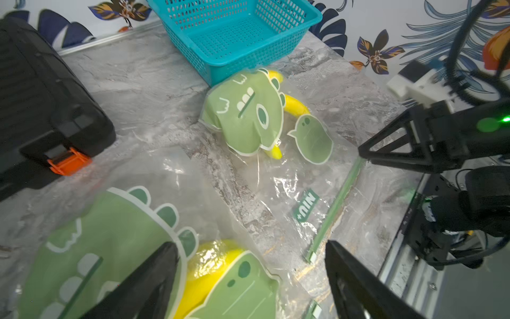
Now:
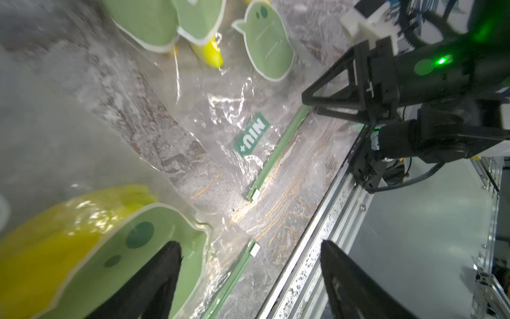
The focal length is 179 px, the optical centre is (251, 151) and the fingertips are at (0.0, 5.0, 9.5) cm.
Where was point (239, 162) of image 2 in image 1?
[297, 228]
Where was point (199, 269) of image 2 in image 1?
[274, 313]
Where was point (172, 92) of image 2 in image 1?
[251, 176]
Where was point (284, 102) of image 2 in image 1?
[329, 179]
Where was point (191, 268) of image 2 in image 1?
[270, 306]
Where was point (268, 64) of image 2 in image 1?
[313, 153]
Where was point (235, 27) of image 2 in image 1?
[289, 134]
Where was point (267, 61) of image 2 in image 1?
[312, 151]
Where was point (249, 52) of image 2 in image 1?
[299, 148]
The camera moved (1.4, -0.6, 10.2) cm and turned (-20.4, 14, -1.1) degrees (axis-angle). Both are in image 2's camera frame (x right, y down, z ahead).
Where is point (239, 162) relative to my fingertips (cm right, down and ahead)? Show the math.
In image 1: (297, 228)
Lens distortion: small, but non-square pixels can throw off triangulation
Estimated depth ≈ 24.0 cm
Right of the camera = (x - centre x) · depth / focal length = (239 - 251) · 24.0 / 179 = -1.6 cm
Down from the camera = (y - centre y) · depth / focal length = (162 - 151) · 24.0 / 179 = 1.5 cm
Offset = (right, down, depth) - fingertips = (-1.6, 1.5, 24.0) - (0.0, 5.0, 9.5) = (-1.6, -3.5, 14.5) cm
Between the fingers? no
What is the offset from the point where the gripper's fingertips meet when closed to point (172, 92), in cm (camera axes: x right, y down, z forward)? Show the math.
In image 1: (251, 176)
Lens distortion: small
Without the rotation = (251, 176) rotated by (20.4, -14, 1.1) degrees = (206, 110)
Disparity in x = 206 - 172 = 34 px
Pixels from centre = 206 - 251 = -45 px
Depth = (focal length · move right - pixels from centre · move ahead) / disparity = (179 · 1.4 - (-45) · 10.2) / 34 = (250.6 - (-459)) / 34 = 709.6 / 34 = 20.9 cm
Right of the camera ≈ -9.3 cm
Down from the camera ≈ -6.4 cm
Offset = (right, down, depth) - fingertips = (-9.3, -6.4, 20.9) - (0.0, 5.0, 9.5) = (-9.3, -11.4, 11.4) cm
Between the fingers? no
